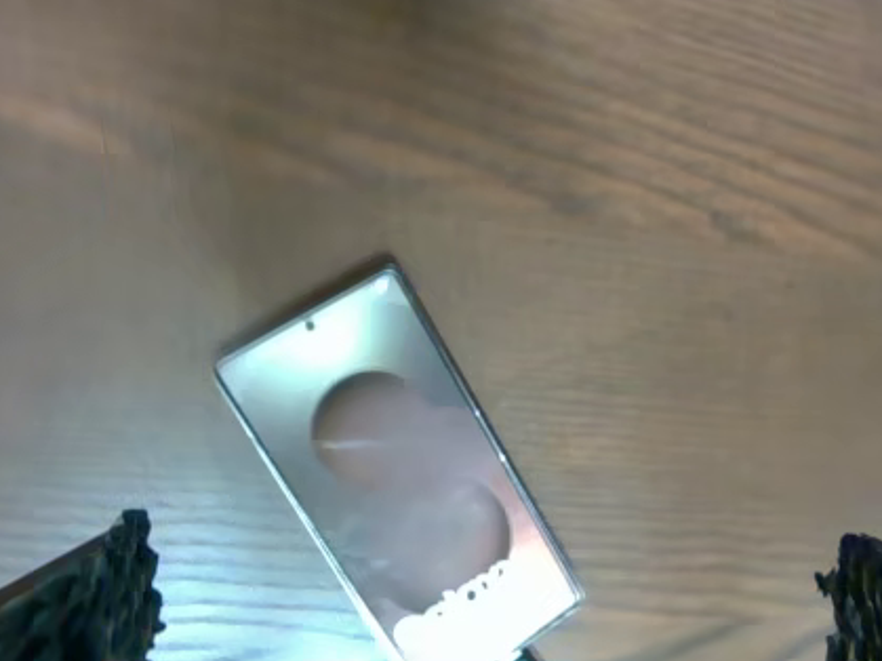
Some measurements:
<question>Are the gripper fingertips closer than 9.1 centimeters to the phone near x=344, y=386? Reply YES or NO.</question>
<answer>NO.</answer>
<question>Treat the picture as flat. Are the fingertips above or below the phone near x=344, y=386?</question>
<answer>Below.</answer>
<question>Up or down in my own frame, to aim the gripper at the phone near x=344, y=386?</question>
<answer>Down.</answer>
